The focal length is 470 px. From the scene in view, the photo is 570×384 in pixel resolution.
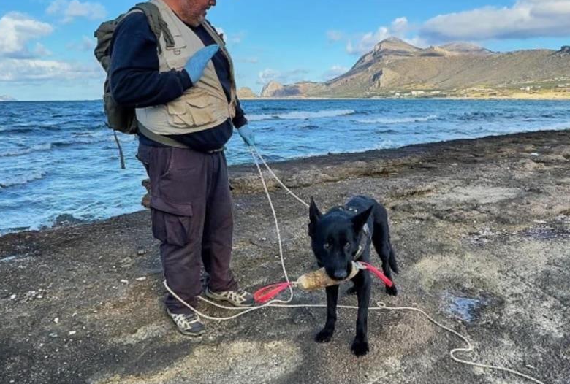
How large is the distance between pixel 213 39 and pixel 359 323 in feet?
7.27

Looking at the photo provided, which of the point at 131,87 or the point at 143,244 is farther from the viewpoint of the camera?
the point at 143,244

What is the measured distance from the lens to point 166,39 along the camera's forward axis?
295 cm

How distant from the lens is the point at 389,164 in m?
10.0

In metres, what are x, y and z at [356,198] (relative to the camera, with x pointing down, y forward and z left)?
(0.06, 3.82, -0.58)

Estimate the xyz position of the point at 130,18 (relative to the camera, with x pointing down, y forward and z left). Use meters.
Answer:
(-1.06, 2.87, 0.95)

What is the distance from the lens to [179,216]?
10.5 feet

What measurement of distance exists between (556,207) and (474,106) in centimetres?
6090

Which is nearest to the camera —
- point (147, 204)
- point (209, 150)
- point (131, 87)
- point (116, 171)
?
point (131, 87)

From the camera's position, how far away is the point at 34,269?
14.6ft

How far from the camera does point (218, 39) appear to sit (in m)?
3.43

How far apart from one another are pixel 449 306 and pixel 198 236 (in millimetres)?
2023

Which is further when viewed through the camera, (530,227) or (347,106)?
(347,106)

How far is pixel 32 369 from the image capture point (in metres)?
2.96

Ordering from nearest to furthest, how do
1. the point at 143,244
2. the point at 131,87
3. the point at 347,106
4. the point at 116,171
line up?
the point at 131,87 < the point at 143,244 < the point at 116,171 < the point at 347,106

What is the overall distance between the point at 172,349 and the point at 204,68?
1.87 meters

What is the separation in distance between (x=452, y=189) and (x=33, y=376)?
20.7ft

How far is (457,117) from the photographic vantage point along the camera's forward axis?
36876mm

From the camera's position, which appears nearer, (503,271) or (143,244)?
(503,271)

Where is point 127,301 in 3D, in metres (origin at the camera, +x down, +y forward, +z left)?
(0.89, 3.84, 1.28)

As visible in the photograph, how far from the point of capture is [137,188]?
9.98m

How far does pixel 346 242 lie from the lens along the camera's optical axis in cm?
289

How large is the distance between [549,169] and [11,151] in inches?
662
